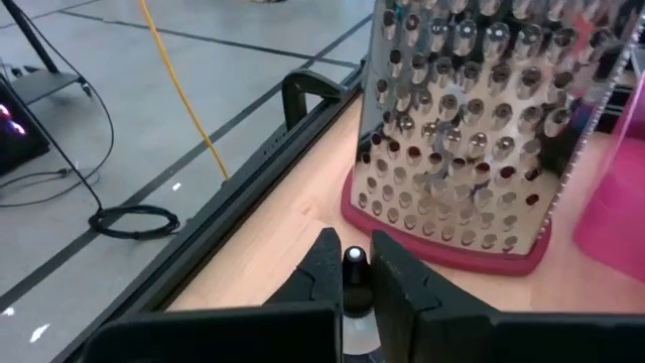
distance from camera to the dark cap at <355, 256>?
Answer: 8.8 cm
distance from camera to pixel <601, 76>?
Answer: 13.8 cm
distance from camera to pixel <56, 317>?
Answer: 108.5 cm
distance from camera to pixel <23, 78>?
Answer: 215.8 cm
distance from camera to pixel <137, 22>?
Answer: 330.6 cm
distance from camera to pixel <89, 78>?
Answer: 241.3 cm
